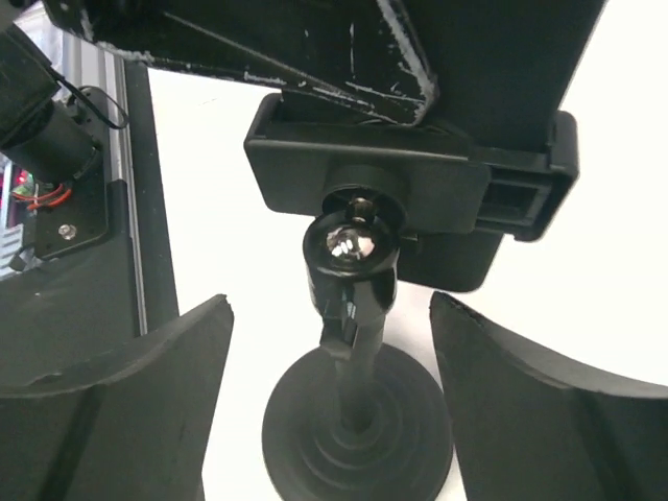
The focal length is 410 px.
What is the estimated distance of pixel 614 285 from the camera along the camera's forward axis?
268mm

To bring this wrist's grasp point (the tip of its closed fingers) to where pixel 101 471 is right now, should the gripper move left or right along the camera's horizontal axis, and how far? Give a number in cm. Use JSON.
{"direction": "left", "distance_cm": 3.9}

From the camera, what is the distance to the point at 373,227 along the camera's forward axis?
119 millimetres

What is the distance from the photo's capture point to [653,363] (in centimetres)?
24.5

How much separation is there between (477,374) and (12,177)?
19.47 inches

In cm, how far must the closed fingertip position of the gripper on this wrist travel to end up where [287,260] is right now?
17.4

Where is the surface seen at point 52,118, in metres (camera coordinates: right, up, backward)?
(-0.242, 0.118, -0.345)

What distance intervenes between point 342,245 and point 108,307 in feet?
0.926

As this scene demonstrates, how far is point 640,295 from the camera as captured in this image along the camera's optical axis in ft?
0.861

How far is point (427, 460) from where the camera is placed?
0.761ft

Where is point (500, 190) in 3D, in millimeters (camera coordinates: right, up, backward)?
(48, 19, -119)

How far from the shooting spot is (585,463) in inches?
2.43

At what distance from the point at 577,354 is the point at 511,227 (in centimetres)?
17.3

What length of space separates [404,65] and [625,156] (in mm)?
299

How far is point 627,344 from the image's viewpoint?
252mm

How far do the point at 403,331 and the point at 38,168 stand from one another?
345 mm

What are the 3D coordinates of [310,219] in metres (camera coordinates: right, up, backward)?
(-0.020, 0.030, -0.331)

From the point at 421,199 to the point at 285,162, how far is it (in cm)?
4.3

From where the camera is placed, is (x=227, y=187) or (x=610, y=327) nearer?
(x=610, y=327)

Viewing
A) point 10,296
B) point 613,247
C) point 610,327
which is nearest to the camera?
point 610,327

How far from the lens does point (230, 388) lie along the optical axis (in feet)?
0.928

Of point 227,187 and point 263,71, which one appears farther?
point 227,187

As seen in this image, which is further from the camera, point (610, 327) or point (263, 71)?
point (610, 327)

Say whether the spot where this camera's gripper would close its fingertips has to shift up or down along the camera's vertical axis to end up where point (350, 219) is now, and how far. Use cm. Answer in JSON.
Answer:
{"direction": "up", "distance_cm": 2.8}

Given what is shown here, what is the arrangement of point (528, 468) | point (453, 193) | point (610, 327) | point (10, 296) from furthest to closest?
point (10, 296)
point (610, 327)
point (453, 193)
point (528, 468)

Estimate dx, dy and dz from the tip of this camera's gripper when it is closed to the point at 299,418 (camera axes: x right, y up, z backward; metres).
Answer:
(-0.021, -0.083, -0.103)

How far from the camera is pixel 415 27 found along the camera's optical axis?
9.1cm
